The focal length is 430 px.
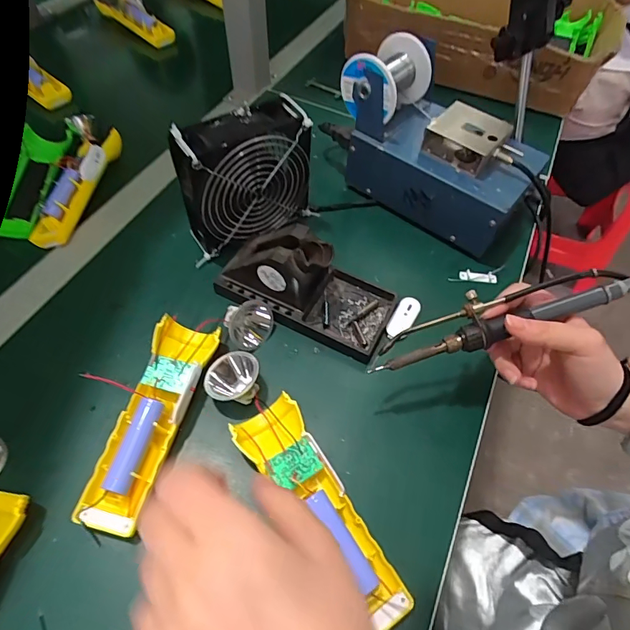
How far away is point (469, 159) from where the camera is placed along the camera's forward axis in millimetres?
432

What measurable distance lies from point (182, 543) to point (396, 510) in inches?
8.62

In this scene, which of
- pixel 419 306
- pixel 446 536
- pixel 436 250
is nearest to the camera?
pixel 446 536

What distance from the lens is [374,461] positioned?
351mm

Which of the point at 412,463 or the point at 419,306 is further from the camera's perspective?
the point at 419,306

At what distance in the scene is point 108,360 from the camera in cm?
37.1

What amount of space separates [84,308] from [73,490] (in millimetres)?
163

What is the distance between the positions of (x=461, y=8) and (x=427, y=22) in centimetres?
18.6

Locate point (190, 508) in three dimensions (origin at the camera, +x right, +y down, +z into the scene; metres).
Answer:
(-0.050, 0.078, 0.173)

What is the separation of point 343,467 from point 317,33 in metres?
0.871

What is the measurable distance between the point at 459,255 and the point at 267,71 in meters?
0.386

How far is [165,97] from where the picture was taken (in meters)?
1.542

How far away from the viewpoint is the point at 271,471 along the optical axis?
0.984ft

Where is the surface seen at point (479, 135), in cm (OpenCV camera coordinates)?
(15.9, -17.3, 41.4)

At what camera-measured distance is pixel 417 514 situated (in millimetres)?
338

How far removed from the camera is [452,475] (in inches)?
13.43

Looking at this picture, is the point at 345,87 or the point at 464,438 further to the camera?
the point at 345,87

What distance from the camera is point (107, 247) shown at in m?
0.438

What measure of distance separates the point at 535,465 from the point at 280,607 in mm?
1072

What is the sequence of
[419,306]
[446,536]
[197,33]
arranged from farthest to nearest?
[197,33] > [419,306] > [446,536]

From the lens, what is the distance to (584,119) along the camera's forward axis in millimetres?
1020

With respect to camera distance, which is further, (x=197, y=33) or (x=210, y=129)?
(x=197, y=33)

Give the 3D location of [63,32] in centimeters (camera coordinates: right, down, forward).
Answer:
(-57.9, -65.0, 98.8)
